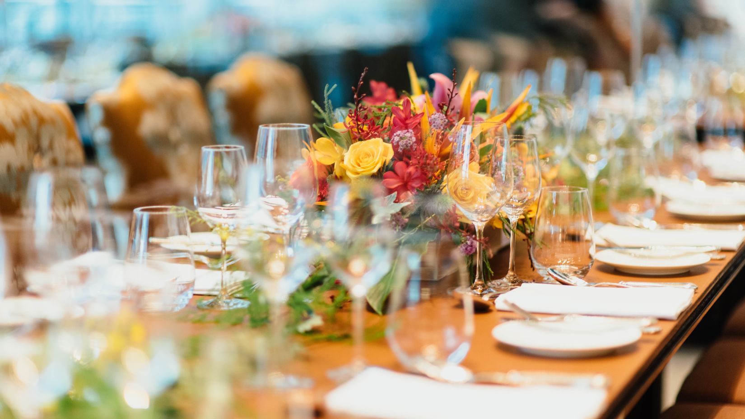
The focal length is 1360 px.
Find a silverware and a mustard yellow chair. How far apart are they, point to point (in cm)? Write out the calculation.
Silverware: pixel (514, 377), depth ~ 142.6 cm
Mustard yellow chair: pixel (149, 136), depth ~ 329.1 cm
Offset across the image ~ 77.4 cm
Depth offset = 329.1 - 142.6 = 186.5 cm
Distance = sqrt(offset across the image**2 + depth offset**2) = sqrt(77.4**2 + 186.5**2) = 201.9 cm
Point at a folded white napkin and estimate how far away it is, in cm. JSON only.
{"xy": [600, 300], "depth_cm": 169.9}
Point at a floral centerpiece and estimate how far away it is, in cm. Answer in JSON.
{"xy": [407, 150], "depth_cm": 176.8}
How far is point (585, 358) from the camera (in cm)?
149.7
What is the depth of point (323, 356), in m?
1.514
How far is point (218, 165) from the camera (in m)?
1.766
